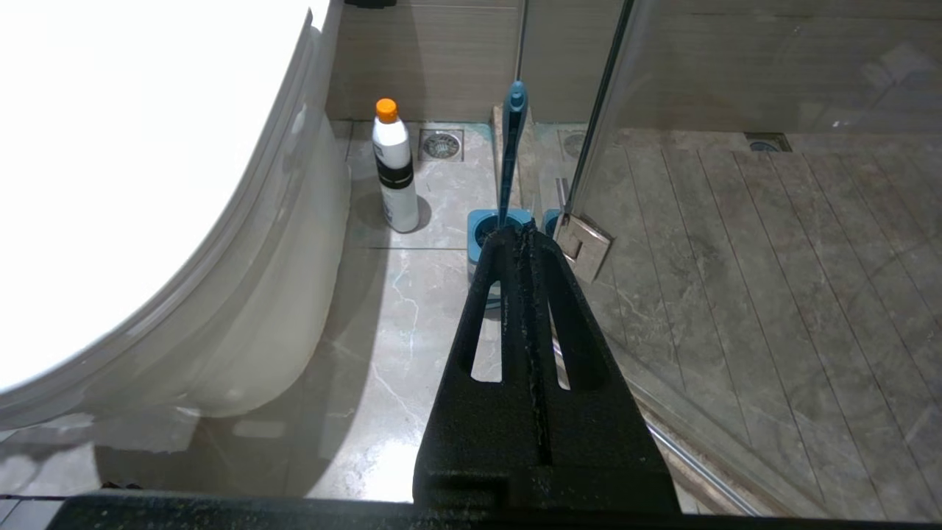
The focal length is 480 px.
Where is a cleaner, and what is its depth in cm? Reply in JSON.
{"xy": [391, 135], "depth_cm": 75.6}
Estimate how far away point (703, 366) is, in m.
0.57
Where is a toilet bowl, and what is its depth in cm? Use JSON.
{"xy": [174, 208], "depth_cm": 41.4}
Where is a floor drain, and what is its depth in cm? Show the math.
Position in the image: (439, 144)
Opposite edges: (421, 145), (461, 145)
Apparent size = 461 - 421 = 40 px
Actual size ≈ 9.0 cm
Depth = focal length * actual size / apparent size = 480 * 9.0 / 40 = 108.0 cm
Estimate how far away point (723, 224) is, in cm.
42.1
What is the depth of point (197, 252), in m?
0.40
